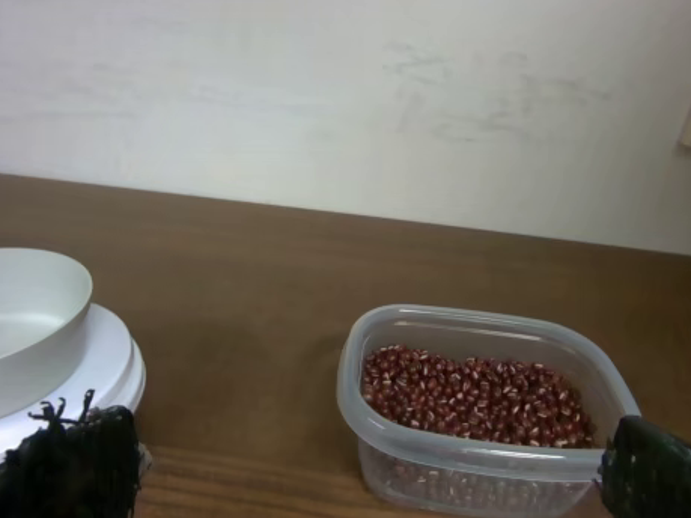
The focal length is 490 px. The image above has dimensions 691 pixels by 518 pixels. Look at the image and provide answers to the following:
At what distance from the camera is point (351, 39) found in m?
0.540

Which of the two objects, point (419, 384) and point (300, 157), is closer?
point (419, 384)

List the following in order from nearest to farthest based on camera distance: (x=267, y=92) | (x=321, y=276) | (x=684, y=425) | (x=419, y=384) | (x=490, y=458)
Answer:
(x=490, y=458), (x=419, y=384), (x=684, y=425), (x=321, y=276), (x=267, y=92)

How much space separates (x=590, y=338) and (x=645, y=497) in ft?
1.310

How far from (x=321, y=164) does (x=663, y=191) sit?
0.426 metres

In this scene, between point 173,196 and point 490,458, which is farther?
point 173,196

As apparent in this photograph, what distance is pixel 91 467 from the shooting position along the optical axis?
82 millimetres

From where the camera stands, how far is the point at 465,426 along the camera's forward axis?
26.5cm

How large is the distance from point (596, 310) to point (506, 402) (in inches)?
9.88

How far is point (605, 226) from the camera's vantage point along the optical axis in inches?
23.90

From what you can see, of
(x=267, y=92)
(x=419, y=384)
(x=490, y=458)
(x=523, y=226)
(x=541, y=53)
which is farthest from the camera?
(x=523, y=226)

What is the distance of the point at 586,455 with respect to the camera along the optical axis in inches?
8.77

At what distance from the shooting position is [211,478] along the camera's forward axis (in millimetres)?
285

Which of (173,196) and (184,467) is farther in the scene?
(173,196)

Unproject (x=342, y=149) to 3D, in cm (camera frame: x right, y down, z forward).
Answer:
(-0.2, -13.3, 59.8)

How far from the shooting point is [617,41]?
508mm

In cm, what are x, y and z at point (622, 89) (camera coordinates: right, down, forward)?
(31.4, -19.2, 53.0)

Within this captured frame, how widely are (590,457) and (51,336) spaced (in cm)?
27.4

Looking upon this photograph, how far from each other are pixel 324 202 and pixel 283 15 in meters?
0.219

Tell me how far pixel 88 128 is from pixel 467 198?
1.565 feet

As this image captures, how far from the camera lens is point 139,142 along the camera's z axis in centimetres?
62.0

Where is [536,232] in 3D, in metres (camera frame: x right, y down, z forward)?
(0.250, -0.034, 0.621)

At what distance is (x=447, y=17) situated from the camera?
519 mm
